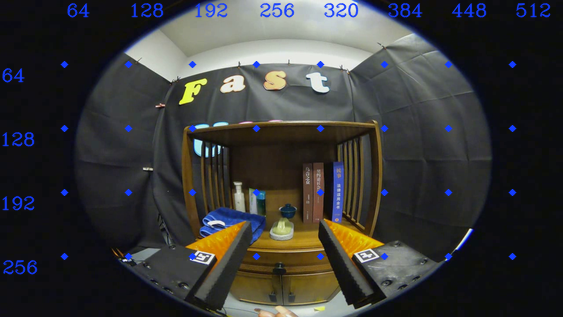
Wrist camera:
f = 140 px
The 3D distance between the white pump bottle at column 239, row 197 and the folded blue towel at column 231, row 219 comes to 157 millimeters.
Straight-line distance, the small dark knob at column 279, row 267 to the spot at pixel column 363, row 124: 523 millimeters.
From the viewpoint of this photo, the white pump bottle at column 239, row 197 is 570 millimeters away.
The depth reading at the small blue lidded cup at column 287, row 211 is 561 millimeters.
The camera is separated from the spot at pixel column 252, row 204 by 585 millimeters.
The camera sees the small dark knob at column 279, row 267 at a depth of 307 millimeters.
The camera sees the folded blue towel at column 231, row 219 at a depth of 422 millimeters.
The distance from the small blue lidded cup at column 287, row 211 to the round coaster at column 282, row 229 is 164 millimeters.
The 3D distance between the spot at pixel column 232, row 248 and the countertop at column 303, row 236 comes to 391 millimeters.
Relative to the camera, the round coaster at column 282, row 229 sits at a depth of 398 millimeters.
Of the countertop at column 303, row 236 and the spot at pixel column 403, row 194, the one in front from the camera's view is the countertop at column 303, row 236.
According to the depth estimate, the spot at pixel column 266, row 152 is 696 millimeters from the camera.
